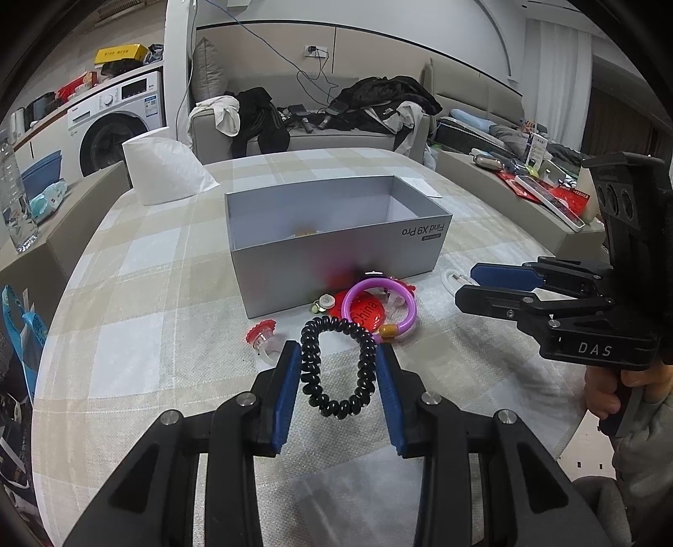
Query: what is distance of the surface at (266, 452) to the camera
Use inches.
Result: 2.5
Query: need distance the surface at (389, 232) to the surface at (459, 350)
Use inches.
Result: 4.2
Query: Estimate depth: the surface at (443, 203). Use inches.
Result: 14.9
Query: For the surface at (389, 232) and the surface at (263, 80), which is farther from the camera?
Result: surface at (263, 80)
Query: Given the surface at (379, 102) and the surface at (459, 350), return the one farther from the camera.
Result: surface at (379, 102)
